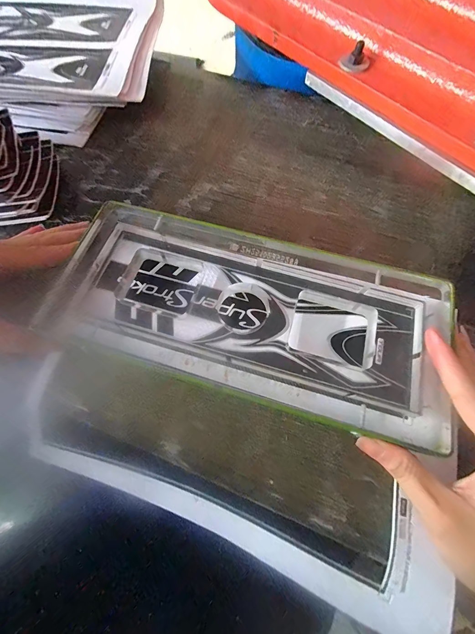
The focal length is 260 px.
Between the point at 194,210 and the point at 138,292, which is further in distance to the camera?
the point at 194,210

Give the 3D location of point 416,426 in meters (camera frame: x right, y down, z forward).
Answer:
(0.128, 0.078, 0.189)

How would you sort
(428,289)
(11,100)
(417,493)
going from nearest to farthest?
(417,493) < (428,289) < (11,100)

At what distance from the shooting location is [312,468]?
0.188 metres

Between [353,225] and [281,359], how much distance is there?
0.162m

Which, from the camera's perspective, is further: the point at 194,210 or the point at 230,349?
the point at 194,210

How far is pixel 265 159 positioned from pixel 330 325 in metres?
0.208

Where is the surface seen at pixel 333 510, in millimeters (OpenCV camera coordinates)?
(65, 130, 178)

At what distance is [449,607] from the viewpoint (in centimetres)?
15.8

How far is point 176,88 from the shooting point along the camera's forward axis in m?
0.342

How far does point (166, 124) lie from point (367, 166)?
0.240 meters

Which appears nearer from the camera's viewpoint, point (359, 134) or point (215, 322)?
point (215, 322)

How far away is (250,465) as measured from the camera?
18.9cm

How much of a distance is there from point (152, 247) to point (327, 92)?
0.239 meters

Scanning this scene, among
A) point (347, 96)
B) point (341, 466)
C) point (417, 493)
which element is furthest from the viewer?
point (347, 96)

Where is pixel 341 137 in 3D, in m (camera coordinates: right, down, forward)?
(0.122, -0.211, 0.312)

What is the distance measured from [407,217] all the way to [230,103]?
10.24 inches

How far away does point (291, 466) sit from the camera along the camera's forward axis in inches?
7.40

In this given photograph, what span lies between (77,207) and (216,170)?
6.17 inches

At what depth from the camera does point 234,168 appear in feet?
0.975

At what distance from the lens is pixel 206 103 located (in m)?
0.338

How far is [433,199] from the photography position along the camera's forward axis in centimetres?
27.3

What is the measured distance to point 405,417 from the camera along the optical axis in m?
0.191
